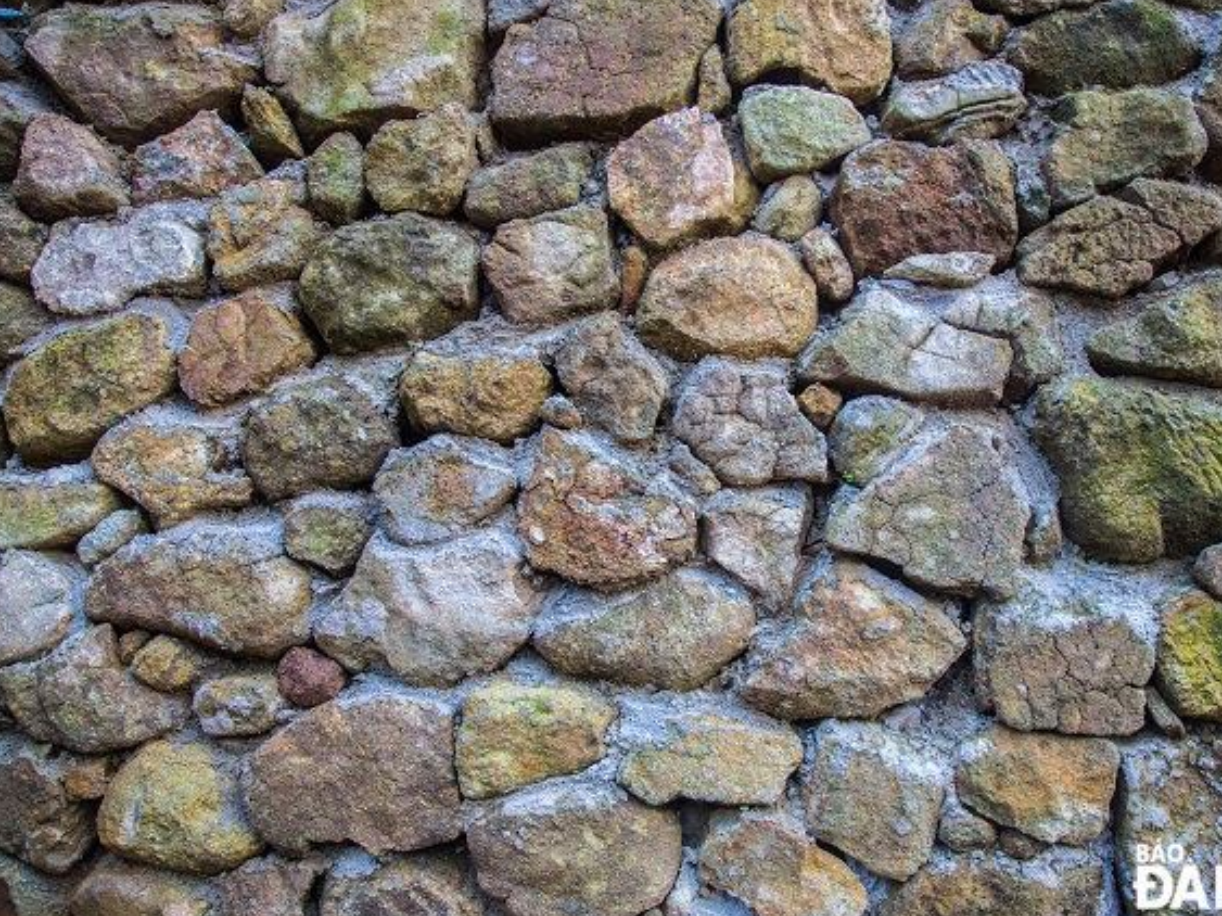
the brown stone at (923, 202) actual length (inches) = 9.0
